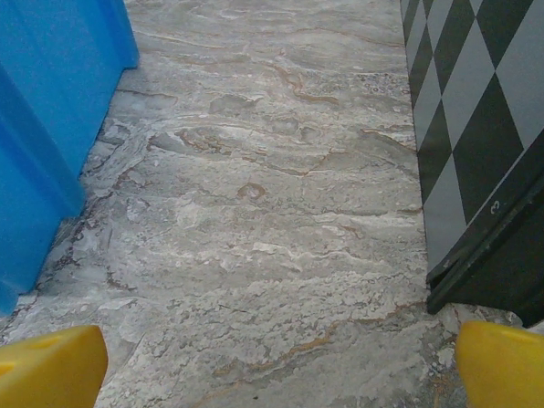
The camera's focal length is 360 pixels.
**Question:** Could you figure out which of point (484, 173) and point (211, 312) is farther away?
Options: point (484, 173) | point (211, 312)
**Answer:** point (211, 312)

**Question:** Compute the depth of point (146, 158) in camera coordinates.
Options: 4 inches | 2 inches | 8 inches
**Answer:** 8 inches

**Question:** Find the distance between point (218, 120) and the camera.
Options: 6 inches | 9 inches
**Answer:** 9 inches

